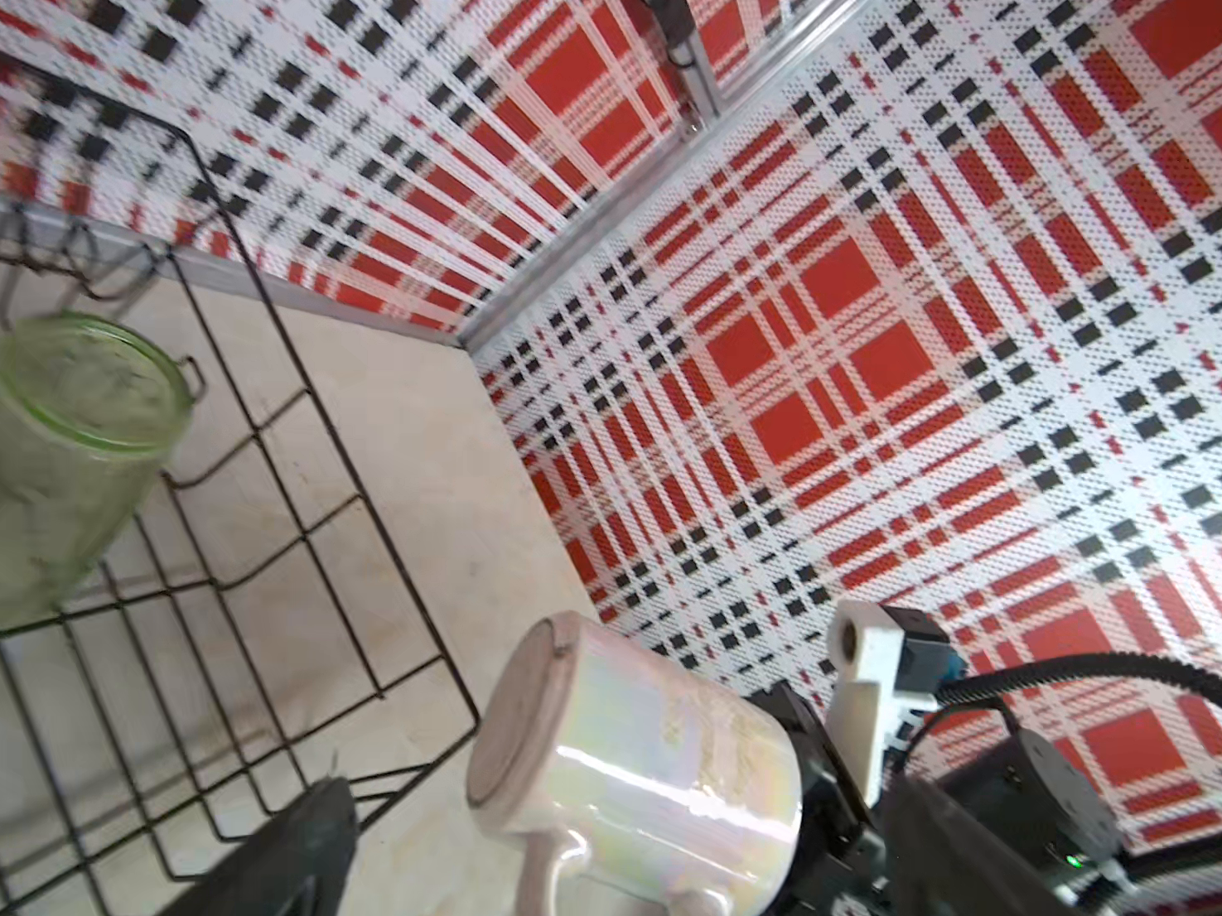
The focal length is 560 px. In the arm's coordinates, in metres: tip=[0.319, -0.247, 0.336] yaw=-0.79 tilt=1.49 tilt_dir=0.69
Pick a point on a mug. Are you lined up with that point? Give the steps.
Mug: pixel (630, 771)
Where the gripper would land if lowered straight down: below the image
Offset right in the image ≈ 0.072 m
Offset up in the image ≈ 0.061 m
Image right, in the arm's axes = (cos(yaw), sin(yaw)) = (cos(-0.79), sin(-0.79)) = (0.704, -0.710)
Image up, in the arm's axes = (-sin(yaw), cos(yaw)) = (0.710, 0.704)
Move = offset right × image right + offset up × image up = 0.072 × (0.704, -0.710) + 0.061 × (0.710, 0.704) = (0.094, -0.008) m
Goal = tip + move = (0.319, -0.247) + (0.094, -0.008) = (0.413, -0.255) m
Length of the move = √(0.094² + (-0.008)²) = 0.094 m
Lined up (within 0.02 m)? 0.094 ≥ 0.02, so no
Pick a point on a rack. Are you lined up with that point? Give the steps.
Rack: pixel (210, 681)
Where the gripper would land if lowered straight down: below the image
Offset right in the image ≈ -0.013 m
Offset up in the image ≈ 0.182 m
Image right, in the arm's axes = (cos(yaw), sin(yaw)) = (cos(-0.79), sin(-0.79)) = (0.704, -0.710)
Image up, in the arm's axes = (-sin(yaw), cos(yaw)) = (0.710, 0.704)
Move = offset right × image right + offset up × image up = -0.013 × (0.704, -0.710) + 0.182 × (0.710, 0.704) = (0.120, 0.137) m
Goal = tip + move = (0.319, -0.247) + (0.120, 0.137) = (0.439, -0.110) m
Length of the move = √(0.120² + 0.137²) = 0.182 m
Lined up (within 0.02 m)? 0.182 ≥ 0.02, so no
